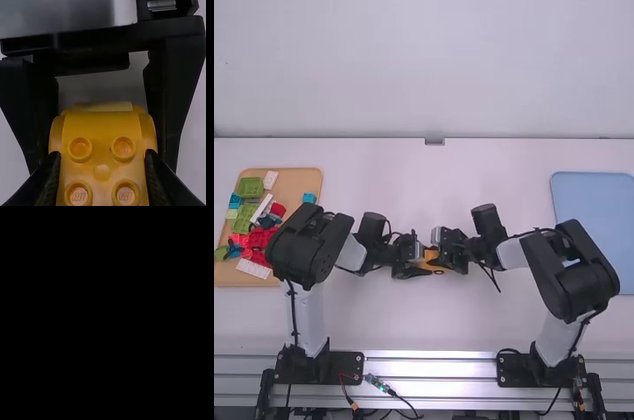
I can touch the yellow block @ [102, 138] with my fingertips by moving 0 centimeters left, 1 centimeter up and 0 centimeters forward.
